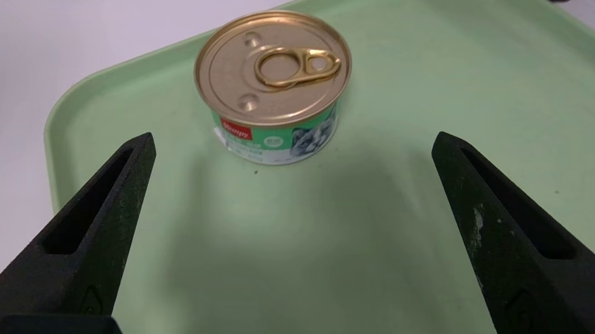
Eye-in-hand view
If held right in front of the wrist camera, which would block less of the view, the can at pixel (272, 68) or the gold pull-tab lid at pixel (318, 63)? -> The gold pull-tab lid
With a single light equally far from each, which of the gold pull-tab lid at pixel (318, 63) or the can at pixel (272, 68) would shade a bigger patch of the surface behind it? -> The can
